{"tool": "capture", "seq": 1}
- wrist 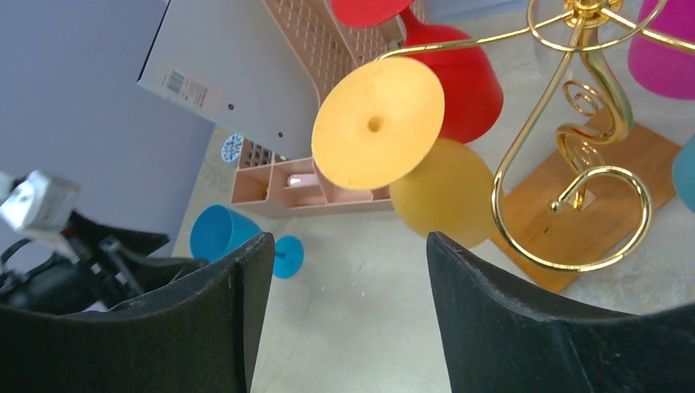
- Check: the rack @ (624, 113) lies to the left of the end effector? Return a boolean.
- False
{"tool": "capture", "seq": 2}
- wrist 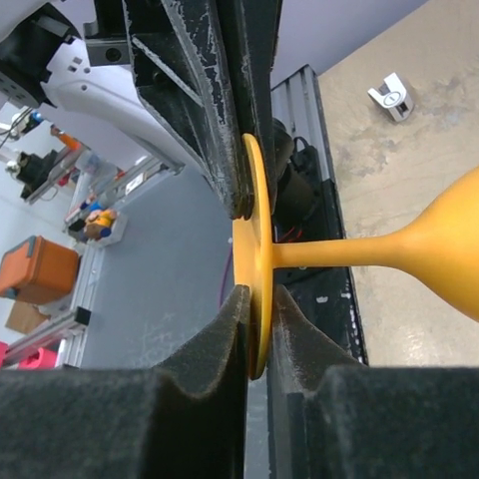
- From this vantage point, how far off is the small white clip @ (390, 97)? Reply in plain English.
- The camera is 0.514 m from the small white clip @ (390, 97).
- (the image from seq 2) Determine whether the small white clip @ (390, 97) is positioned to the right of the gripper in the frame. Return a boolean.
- True
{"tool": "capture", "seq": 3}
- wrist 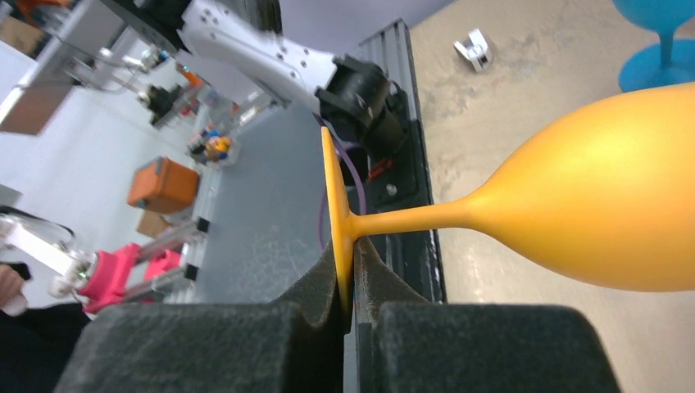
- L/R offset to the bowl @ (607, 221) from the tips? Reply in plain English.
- 0.082 m right or so.
